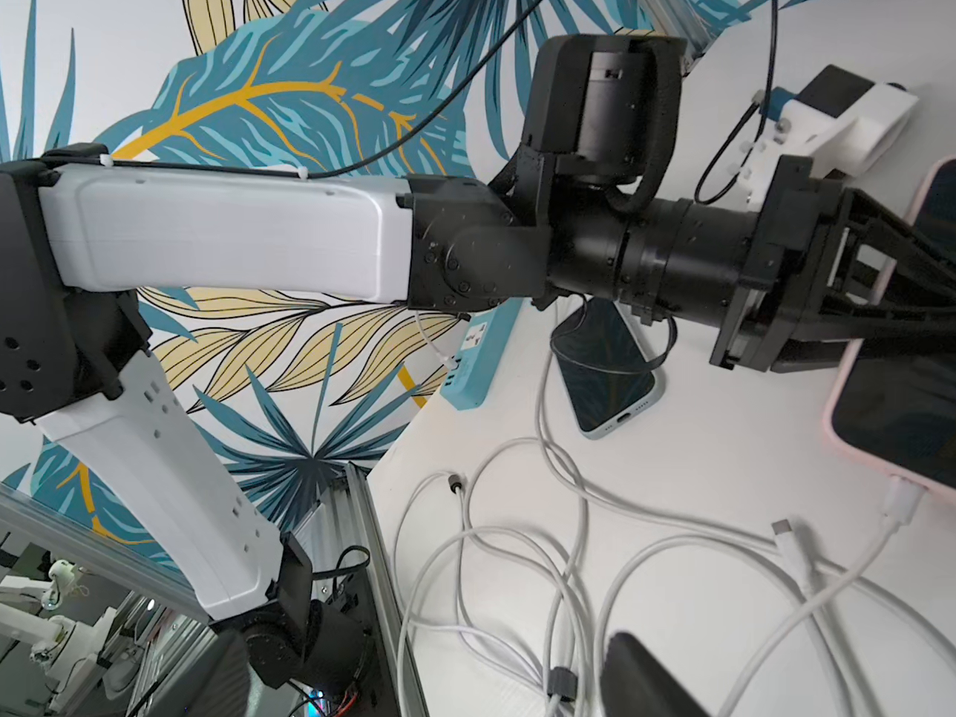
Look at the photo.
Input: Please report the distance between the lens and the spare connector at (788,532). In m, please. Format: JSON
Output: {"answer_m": 0.260}
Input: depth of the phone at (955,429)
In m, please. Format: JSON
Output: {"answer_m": 0.196}
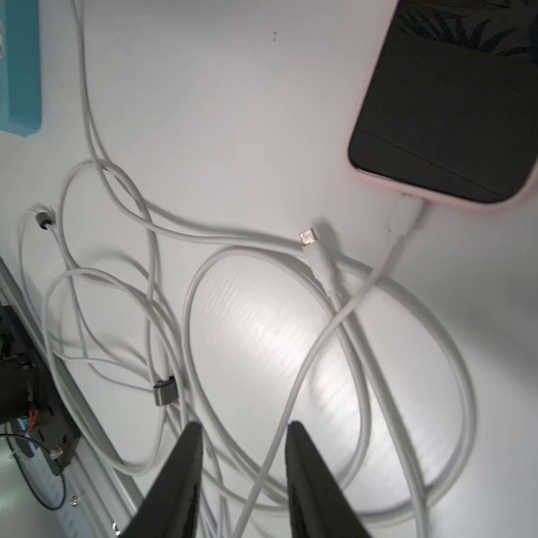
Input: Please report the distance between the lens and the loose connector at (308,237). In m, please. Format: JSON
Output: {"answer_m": 0.165}
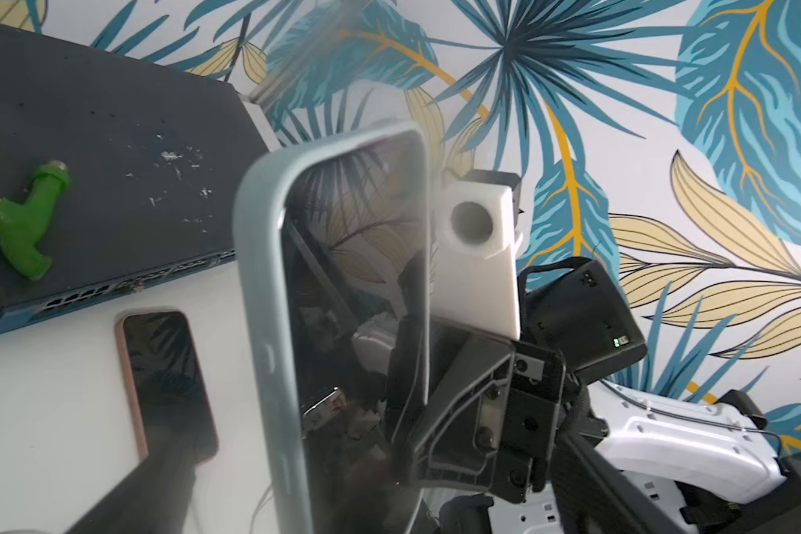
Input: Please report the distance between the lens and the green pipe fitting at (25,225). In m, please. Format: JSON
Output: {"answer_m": 0.316}
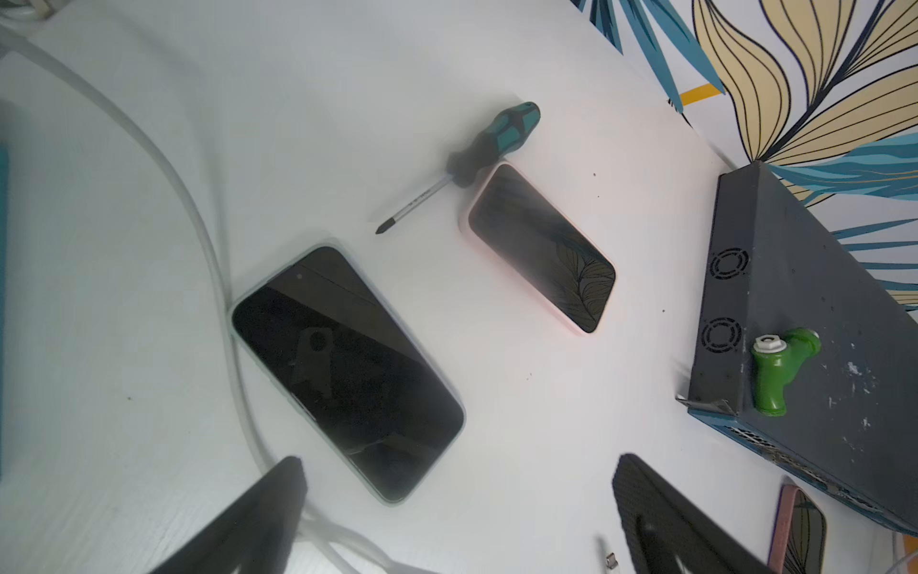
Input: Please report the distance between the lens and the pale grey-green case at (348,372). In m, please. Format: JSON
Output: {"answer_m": 0.196}
